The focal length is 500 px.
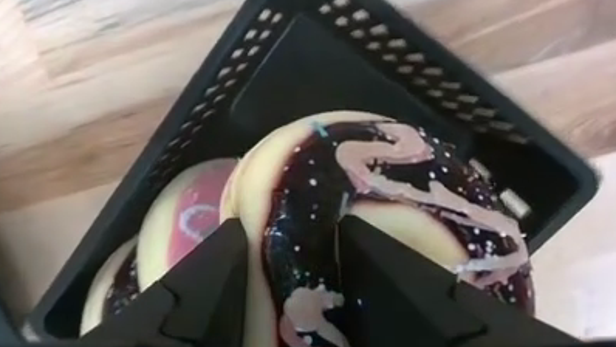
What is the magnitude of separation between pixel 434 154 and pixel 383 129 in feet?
0.044

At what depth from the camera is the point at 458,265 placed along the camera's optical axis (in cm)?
11.1

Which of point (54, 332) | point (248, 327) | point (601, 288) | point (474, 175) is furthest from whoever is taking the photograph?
point (601, 288)

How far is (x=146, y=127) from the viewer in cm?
19.6

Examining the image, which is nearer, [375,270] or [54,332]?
[375,270]

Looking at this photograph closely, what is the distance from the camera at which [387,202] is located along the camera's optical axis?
109 millimetres

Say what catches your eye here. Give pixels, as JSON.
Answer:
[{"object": "chocolate-iced donut", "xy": [401, 237]}]

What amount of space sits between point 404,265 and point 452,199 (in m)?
0.039

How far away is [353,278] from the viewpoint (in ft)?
0.306

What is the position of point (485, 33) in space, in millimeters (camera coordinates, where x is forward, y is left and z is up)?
(190, -64, 52)

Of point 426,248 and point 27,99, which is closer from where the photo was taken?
point 426,248

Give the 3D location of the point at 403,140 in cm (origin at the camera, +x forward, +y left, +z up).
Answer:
(11.7, -2.1, 0.8)

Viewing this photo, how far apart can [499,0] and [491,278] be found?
0.115 metres

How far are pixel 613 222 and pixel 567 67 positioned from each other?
2.78 inches

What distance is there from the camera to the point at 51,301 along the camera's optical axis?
16.8 centimetres

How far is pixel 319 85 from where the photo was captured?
192mm

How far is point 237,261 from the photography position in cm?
8.4

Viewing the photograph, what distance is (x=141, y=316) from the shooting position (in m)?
0.062
